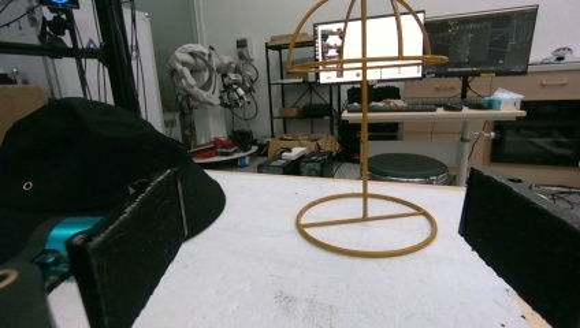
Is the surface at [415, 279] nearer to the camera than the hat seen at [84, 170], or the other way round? That would be the surface at [415, 279].
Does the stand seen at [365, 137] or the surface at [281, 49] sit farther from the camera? The surface at [281, 49] is farther.
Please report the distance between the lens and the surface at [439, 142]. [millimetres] It's about 1842 mm away.
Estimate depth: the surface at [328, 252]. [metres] Approximately 0.291 m.
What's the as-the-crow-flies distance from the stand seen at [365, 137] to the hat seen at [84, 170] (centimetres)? approx 29.3 cm
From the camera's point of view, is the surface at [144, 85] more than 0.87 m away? Yes
